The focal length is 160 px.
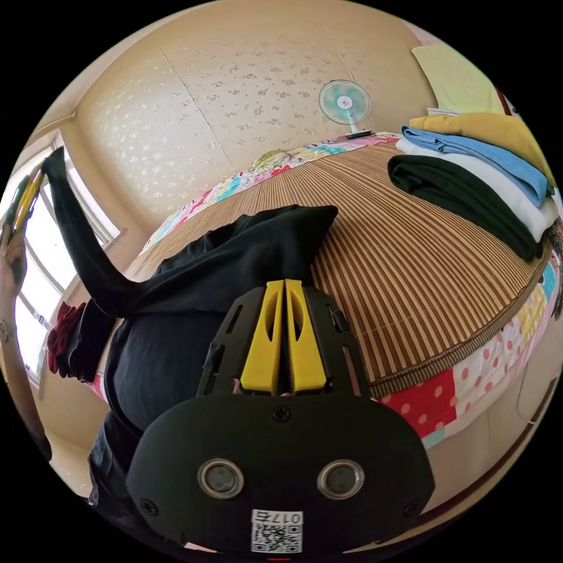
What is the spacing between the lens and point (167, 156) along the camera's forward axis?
1.17 meters

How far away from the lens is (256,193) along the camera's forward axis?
25.84 inches

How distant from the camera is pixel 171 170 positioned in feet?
4.26

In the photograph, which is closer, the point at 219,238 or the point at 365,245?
the point at 365,245

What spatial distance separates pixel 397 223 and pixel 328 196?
0.21 metres

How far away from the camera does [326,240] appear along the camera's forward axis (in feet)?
0.83

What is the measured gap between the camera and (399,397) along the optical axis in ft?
0.30

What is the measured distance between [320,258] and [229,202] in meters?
0.73

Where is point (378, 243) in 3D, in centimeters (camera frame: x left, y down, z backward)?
(-14.0, -6.2, -20.7)

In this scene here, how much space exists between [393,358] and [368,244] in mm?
160

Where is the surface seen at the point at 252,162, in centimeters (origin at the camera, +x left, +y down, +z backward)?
(28.9, -125.9, -137.4)

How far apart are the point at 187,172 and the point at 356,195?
188.3 cm

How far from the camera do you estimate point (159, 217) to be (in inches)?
66.37

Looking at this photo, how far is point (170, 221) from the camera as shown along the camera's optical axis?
1.38 m

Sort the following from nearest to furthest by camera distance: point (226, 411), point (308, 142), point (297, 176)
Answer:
1. point (226, 411)
2. point (297, 176)
3. point (308, 142)

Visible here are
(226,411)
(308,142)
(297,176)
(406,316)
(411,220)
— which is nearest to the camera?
(226,411)

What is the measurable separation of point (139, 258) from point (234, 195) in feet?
3.00

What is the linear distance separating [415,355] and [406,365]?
0.043 feet

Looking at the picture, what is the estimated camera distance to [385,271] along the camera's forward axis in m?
0.17

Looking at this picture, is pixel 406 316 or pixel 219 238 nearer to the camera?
pixel 406 316

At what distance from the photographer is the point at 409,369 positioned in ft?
0.33

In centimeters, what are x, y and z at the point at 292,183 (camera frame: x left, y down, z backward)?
(-4.4, -37.8, -53.7)
